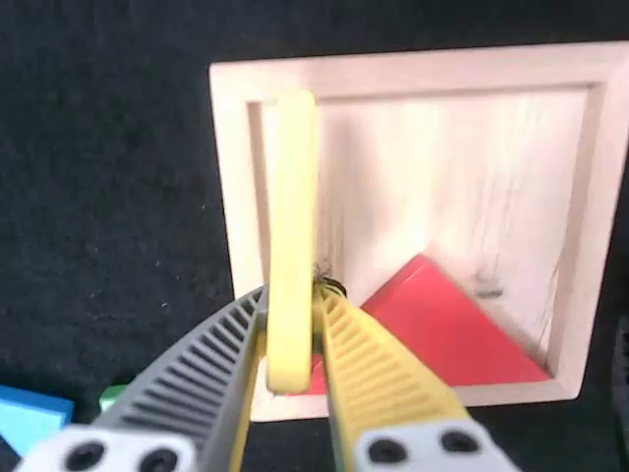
range to point [28, 17] = 0.125 m
straight-line distance the square wooden tray @ [413, 72] to point [112, 93] = 0.086 m
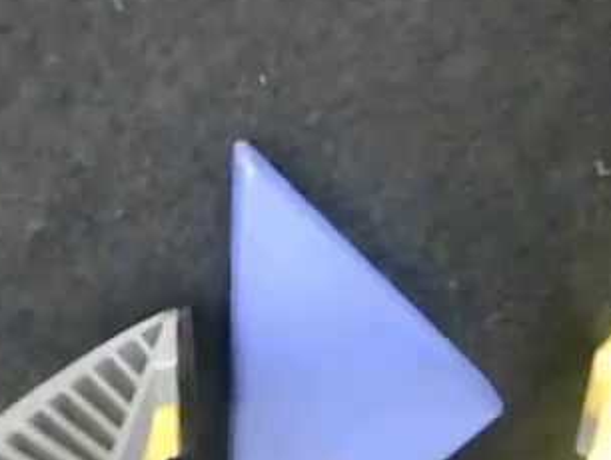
range to the purple triangle @ [320, 399] = 0.116 m
straight-line distance point [252, 45] to point [36, 367] = 0.049 m
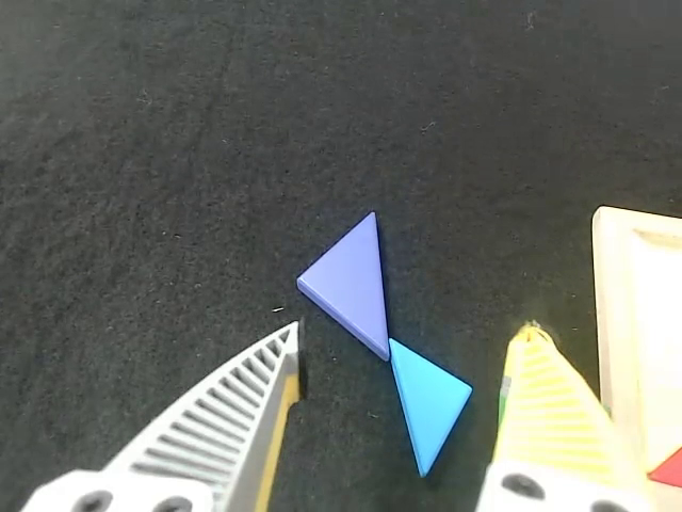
range to the blue triangle @ [428, 398] = 0.172 m
straight-line distance the purple triangle @ [351, 284] to the blue triangle @ [428, 398] = 0.052 m
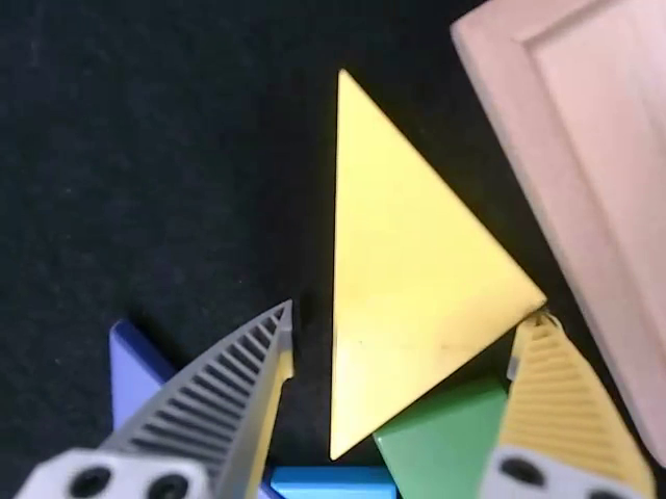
range to the counter @ [156, 156] = 0.113 m
straight-line distance the tray @ [583, 156] to the counter @ [156, 156] = 0.093 m
